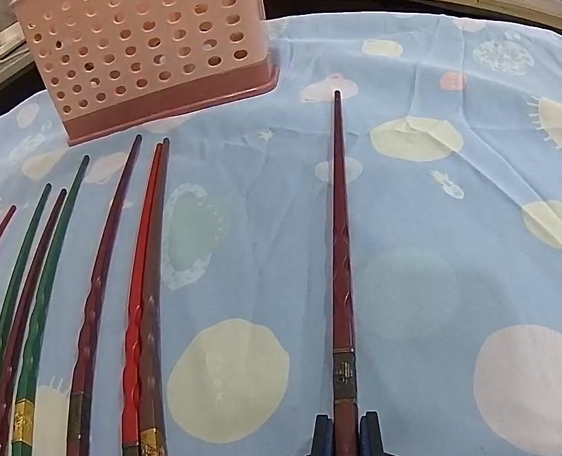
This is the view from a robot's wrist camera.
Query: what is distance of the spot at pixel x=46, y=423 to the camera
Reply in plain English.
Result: Seen from the camera, the spot at pixel x=46, y=423 lies at a depth of 13.8 cm.
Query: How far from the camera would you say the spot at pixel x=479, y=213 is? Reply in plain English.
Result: The z-distance from the camera to the spot at pixel x=479, y=213 is 17.0 cm.
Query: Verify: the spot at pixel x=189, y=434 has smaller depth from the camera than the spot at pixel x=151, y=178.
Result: yep
